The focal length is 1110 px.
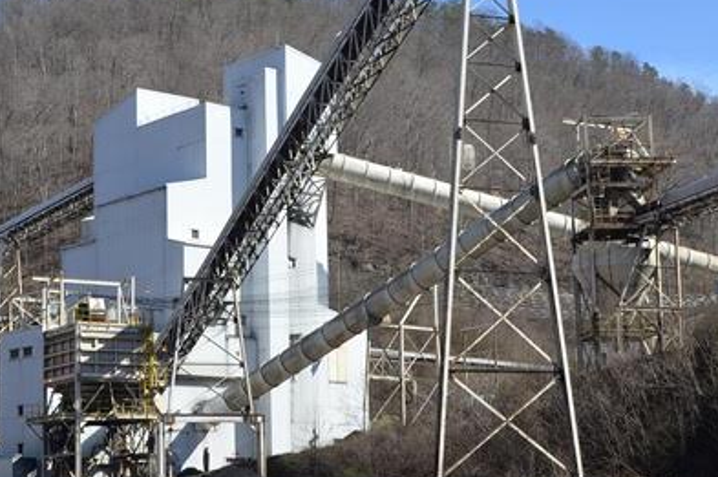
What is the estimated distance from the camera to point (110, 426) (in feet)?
137

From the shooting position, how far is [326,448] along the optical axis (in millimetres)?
43178

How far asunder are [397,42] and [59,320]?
72.0 feet

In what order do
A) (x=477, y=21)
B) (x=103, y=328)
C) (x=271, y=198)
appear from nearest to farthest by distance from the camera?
(x=477, y=21), (x=271, y=198), (x=103, y=328)

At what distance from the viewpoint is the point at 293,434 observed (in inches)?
1822

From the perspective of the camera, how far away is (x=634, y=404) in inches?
1124

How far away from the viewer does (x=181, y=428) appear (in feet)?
142

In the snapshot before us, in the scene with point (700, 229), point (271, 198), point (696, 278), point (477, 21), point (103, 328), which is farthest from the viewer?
point (700, 229)

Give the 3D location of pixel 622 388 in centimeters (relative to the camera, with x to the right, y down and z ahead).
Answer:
(674, 387, 2918)

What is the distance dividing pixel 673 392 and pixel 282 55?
1065 inches

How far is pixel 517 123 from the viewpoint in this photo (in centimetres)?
2327

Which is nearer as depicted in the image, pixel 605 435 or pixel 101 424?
pixel 605 435

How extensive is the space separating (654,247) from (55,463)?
23.7 m

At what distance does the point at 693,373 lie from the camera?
27.7 meters

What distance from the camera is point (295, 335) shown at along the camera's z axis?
154 ft

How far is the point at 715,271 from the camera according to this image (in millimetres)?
51208

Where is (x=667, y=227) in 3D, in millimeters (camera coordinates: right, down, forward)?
(9437, -315, 35166)

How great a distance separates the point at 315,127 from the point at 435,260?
6572 mm

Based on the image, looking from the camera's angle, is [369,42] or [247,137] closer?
[369,42]

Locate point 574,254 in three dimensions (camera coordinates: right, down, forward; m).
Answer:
(7.01, 0.56, 37.10)

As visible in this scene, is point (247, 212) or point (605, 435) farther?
point (247, 212)

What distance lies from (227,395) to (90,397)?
520 cm

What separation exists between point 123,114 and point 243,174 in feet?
28.3
